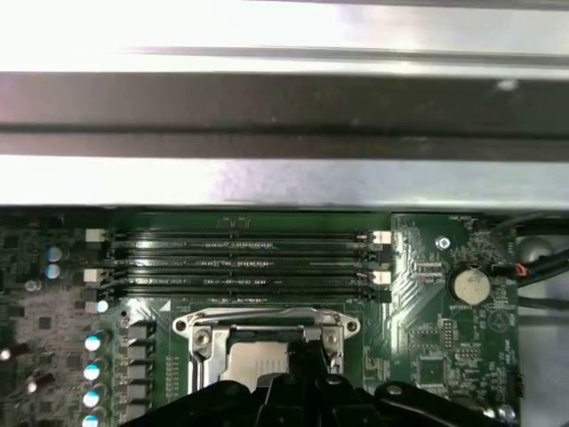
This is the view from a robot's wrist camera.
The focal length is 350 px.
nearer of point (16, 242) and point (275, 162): Point (275, 162).
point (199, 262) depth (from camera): 19.4 centimetres.
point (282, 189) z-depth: 4.9 centimetres.
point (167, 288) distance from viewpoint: 19.4 centimetres.
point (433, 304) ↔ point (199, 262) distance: 13.3 centimetres.
